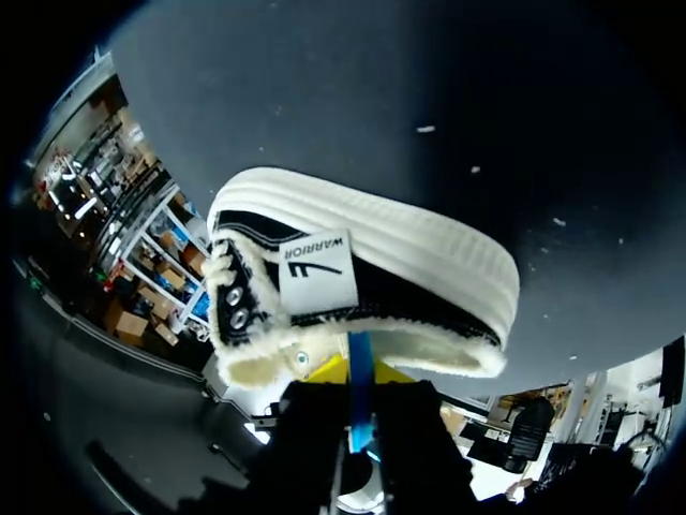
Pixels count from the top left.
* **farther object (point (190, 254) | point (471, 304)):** Point (190, 254).
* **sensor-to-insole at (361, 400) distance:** 8 centimetres.
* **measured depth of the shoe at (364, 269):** 10 centimetres.
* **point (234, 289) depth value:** 11 centimetres.
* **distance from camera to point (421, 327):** 8 centimetres.
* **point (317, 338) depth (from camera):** 9 centimetres.
